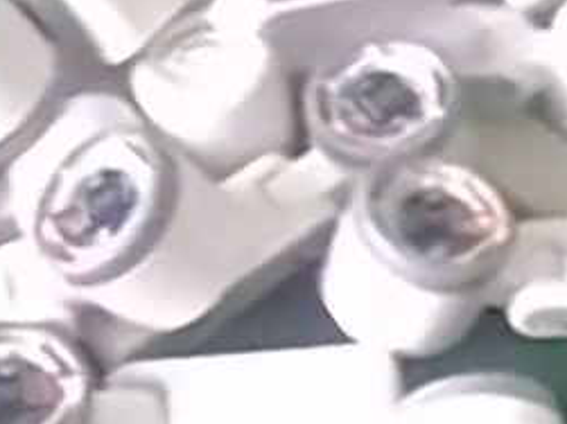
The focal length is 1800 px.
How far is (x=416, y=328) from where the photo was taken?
0.650m

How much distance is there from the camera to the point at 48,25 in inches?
29.00

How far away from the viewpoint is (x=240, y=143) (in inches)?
27.81

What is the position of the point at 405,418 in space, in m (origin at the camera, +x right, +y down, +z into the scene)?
(0.041, 0.069, 0.606)

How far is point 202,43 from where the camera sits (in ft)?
2.341

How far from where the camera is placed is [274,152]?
710 mm

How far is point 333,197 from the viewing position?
694 mm

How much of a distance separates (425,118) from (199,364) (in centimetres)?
12.7

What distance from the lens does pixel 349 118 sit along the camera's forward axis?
0.696 meters

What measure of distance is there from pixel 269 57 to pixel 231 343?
127 mm

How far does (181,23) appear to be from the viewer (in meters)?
0.717

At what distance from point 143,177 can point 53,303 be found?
60mm

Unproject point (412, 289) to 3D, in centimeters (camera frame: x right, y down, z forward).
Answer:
(4.6, 2.8, 64.5)

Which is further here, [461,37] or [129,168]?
[461,37]

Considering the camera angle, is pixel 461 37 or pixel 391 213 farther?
pixel 461 37

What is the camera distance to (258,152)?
0.708 m

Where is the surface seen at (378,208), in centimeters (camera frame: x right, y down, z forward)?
(3.4, -0.1, 64.7)

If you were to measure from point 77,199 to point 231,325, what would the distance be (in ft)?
0.244

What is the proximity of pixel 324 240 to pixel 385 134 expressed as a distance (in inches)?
1.86

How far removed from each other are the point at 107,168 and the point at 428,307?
125mm
